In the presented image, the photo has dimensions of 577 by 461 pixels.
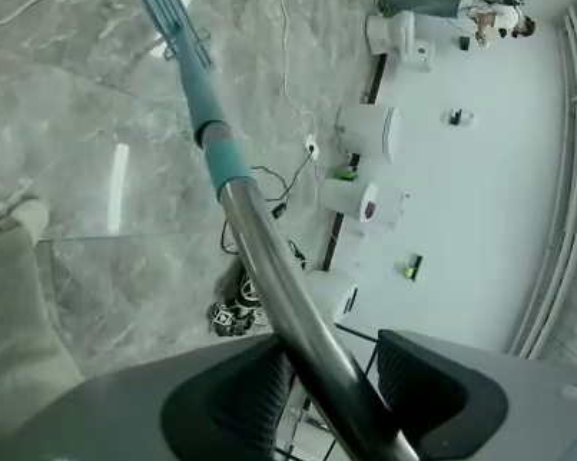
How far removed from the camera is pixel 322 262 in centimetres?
255.6

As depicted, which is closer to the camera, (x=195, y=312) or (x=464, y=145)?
(x=195, y=312)

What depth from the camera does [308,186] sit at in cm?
163.0

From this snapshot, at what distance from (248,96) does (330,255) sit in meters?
2.00

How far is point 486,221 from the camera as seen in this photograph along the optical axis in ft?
5.52

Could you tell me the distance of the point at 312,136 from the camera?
1387mm

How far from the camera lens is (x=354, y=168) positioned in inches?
92.27

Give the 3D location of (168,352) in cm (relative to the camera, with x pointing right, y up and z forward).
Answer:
(-55.4, -53.3, 86.4)

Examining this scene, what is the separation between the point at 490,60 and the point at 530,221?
2.04 metres

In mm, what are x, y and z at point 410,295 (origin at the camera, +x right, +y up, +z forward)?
(1338, -747, 2105)

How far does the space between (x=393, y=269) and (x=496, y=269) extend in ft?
3.85

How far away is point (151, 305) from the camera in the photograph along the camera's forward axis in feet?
2.48

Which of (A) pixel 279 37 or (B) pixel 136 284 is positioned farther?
(A) pixel 279 37

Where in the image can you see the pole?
(292, 297)

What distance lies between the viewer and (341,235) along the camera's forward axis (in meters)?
2.49

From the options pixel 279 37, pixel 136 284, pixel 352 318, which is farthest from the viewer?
pixel 352 318

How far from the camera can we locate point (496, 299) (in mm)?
1612

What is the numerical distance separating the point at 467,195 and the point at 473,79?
4.821ft
